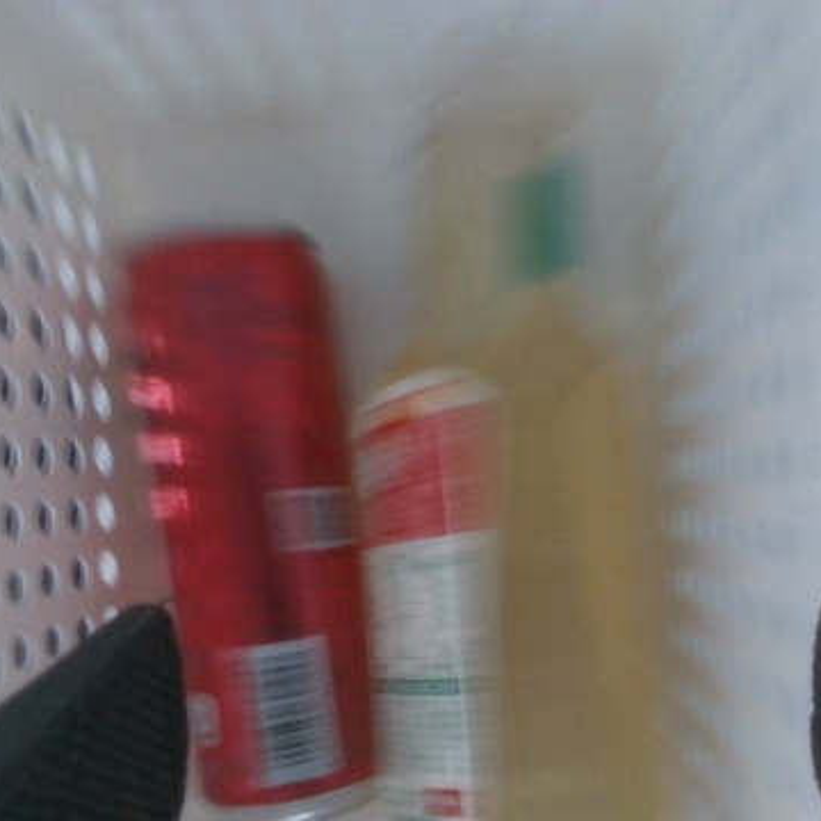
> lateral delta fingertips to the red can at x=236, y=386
5.8 centimetres to the left, more or less.
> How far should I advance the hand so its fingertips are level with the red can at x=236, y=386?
It's 13.3 centimetres.
